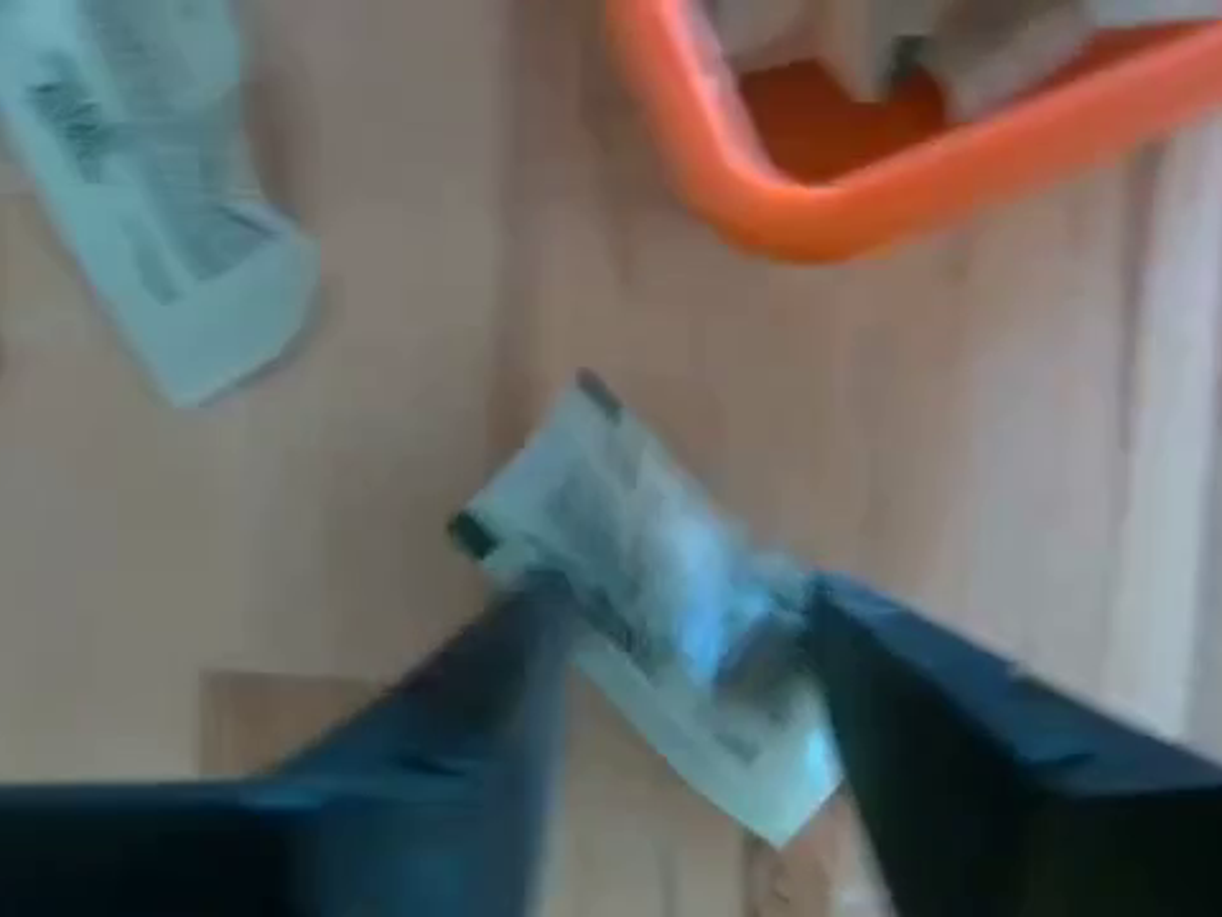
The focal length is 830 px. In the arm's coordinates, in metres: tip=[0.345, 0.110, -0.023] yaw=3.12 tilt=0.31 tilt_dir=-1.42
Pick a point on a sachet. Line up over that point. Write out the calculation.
Sachet: pixel (599, 548)
Where the gripper would land: (699, 603)
Offset right in the image ≈ -0.011 m
Offset up in the image ≈ 0.010 m
Image right, in the arm's axes = (cos(yaw), sin(yaw)) = (cos(3.12), sin(3.12)) = (-1.000, 0.022)
Image up, in the arm's axes = (-sin(yaw), cos(yaw)) = (-0.022, -1.000)
Move = offset right × image right + offset up × image up = -0.011 × (-1.000, 0.022) + 0.010 × (-0.022, -1.000) = (0.011, -0.010) m
New position = tip + move = (0.345, 0.110) + (0.011, -0.010) = (0.356, 0.100) m
Length of the move = √(0.011² + (-0.010)²) = 0.015 m
Already lined up (within 0.02 m)? 0.015 < 0.02, so yes
